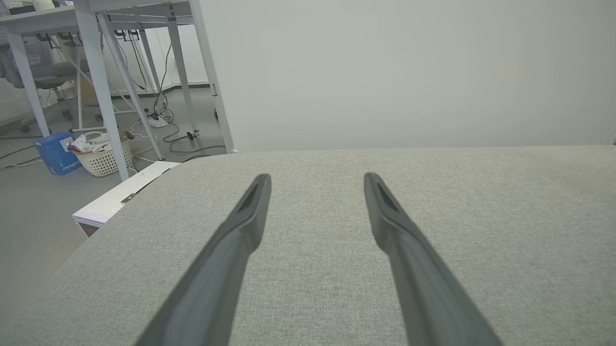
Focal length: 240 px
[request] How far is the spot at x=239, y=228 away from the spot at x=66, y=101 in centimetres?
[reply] 311.8
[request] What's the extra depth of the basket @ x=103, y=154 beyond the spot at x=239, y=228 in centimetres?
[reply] 109.2
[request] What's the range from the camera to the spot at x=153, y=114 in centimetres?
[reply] 202.2
